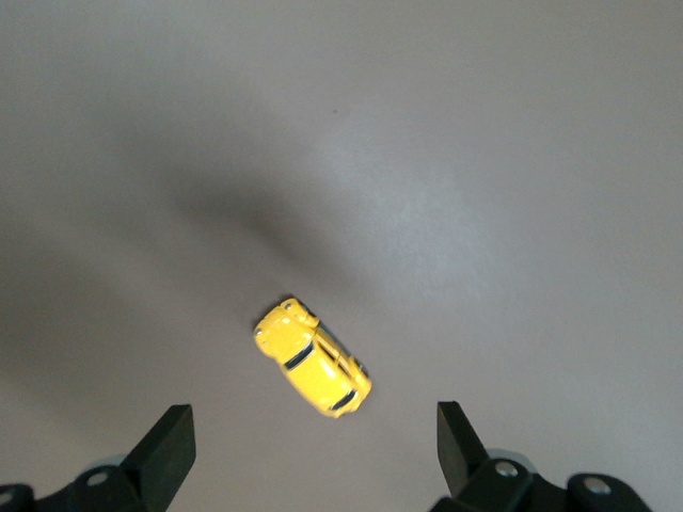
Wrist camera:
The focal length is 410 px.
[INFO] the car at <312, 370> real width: 47 millimeters
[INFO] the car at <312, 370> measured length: 103 millimeters
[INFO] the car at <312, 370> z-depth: 311 millimeters
